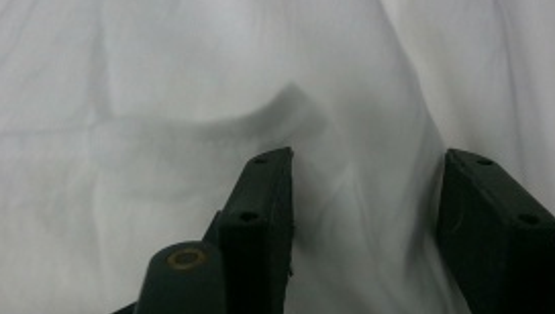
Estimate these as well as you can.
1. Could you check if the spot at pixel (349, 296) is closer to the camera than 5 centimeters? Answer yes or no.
No.
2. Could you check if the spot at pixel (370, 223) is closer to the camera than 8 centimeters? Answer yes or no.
No.
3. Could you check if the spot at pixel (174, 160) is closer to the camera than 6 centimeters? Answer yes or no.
No.
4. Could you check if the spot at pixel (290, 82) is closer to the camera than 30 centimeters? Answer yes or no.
Yes.
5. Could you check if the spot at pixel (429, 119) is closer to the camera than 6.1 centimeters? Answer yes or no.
No.
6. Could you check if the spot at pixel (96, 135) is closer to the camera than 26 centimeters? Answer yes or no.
Yes.
